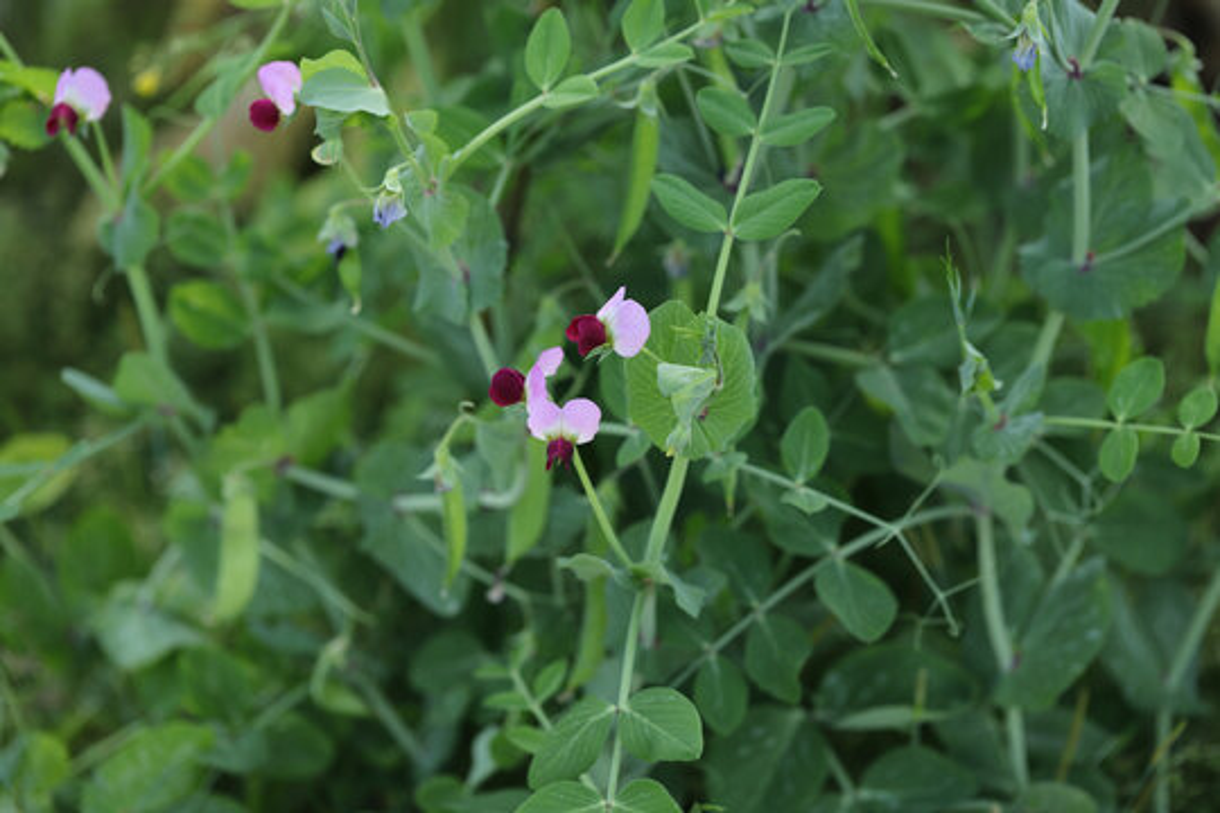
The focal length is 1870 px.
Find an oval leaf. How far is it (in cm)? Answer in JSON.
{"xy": [773, 208], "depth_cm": 58.6}
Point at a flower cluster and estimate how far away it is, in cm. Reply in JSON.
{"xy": [577, 412], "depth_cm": 54.2}
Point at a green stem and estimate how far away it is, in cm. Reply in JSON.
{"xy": [748, 170], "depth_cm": 58.8}
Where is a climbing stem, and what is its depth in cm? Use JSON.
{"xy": [999, 642], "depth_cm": 71.1}
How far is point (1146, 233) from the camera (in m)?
0.678
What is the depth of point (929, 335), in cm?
73.6
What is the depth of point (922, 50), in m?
0.886
